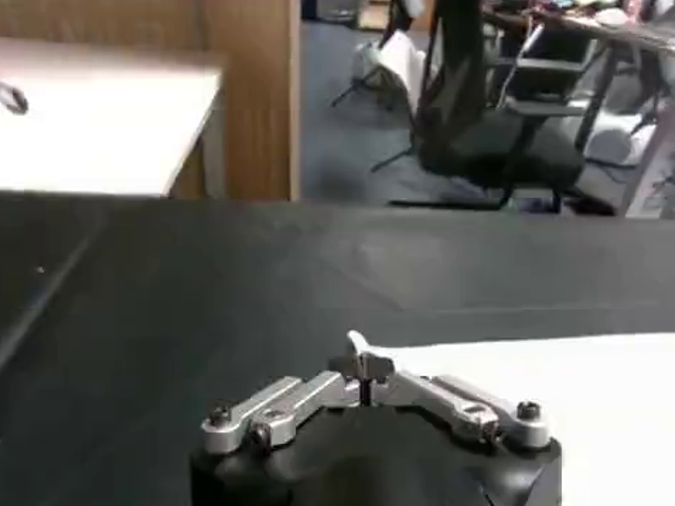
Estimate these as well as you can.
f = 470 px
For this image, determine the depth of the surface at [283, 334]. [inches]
11.9 in.
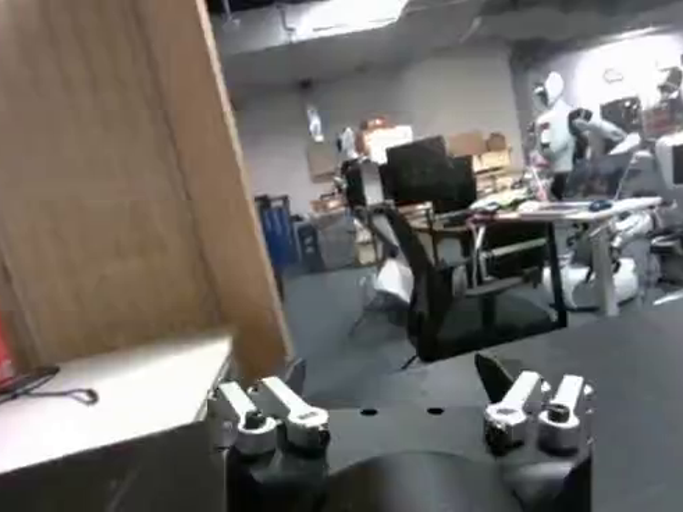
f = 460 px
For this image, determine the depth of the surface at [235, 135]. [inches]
39.2 in.
